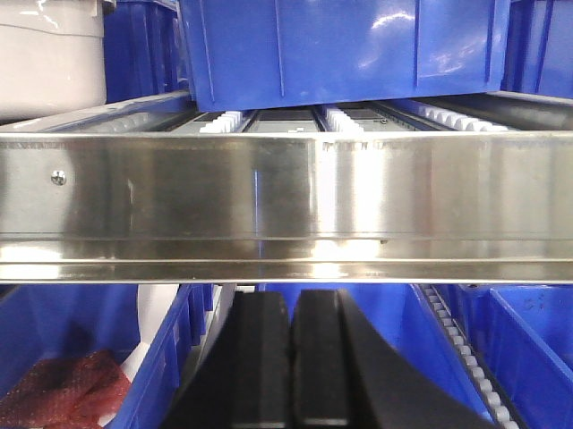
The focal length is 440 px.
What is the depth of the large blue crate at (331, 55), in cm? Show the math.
Real size: about 42.6 cm
Opposite edges: (189, 55), (503, 55)
Apparent size = 503 - 189 = 314 px
Depth = focal length * real size / apparent size = 440 * 42.6 / 314 = 59.7 cm
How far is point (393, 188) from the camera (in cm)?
26.3
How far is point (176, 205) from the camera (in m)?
0.265
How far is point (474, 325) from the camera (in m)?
0.876
